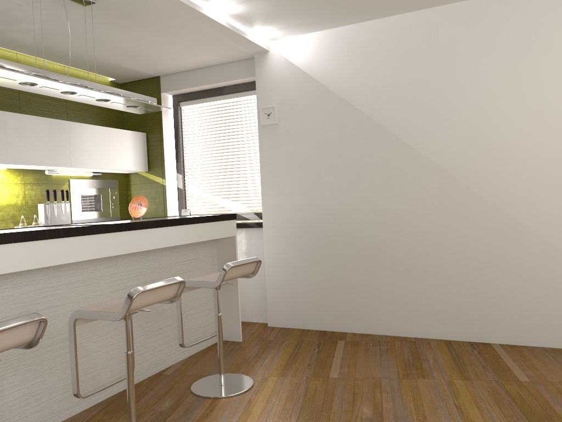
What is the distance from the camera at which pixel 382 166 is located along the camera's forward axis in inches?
167

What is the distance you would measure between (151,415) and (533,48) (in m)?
3.72

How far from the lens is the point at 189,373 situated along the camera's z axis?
140 inches

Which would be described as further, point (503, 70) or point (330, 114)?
point (330, 114)

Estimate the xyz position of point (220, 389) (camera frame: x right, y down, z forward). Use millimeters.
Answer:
(-397, 1167, 3190)

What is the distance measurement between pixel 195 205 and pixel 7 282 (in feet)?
9.77

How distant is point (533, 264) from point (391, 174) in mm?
1310

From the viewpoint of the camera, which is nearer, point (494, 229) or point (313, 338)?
point (494, 229)

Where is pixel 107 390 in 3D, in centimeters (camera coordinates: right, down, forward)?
(-113, 117, 317)

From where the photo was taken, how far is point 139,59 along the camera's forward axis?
474cm

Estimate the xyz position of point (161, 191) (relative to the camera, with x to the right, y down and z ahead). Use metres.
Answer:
(-1.34, -0.22, 5.44)

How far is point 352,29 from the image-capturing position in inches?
170

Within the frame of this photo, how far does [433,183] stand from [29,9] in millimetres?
3338

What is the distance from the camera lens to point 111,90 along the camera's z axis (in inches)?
134

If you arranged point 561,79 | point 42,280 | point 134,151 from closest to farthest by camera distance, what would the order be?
point 42,280, point 561,79, point 134,151

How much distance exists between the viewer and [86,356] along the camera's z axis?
3.03m

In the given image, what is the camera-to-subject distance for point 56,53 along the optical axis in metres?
4.44

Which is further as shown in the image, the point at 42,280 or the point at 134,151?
the point at 134,151

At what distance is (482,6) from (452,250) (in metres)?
1.96

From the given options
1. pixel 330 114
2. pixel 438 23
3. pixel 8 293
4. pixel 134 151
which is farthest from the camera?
pixel 134 151

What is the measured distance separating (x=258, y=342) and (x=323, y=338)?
1.87 ft

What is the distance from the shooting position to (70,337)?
7.88 ft

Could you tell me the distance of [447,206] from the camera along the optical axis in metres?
4.02
